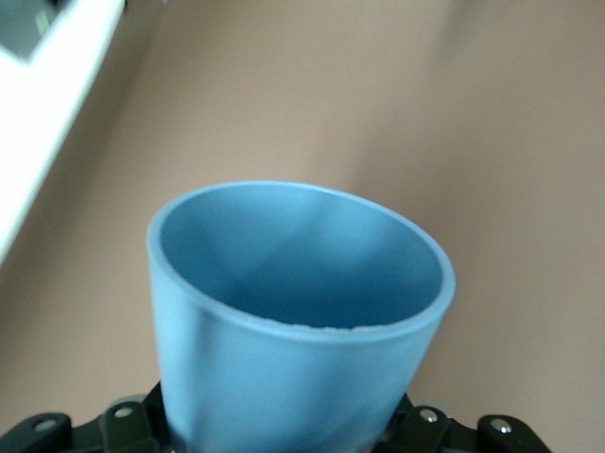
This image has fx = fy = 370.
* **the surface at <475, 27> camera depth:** 47 cm.
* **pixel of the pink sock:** Can't see any pink sock.
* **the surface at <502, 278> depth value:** 46 cm.
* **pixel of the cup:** <298, 312>
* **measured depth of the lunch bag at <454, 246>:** Not in view.
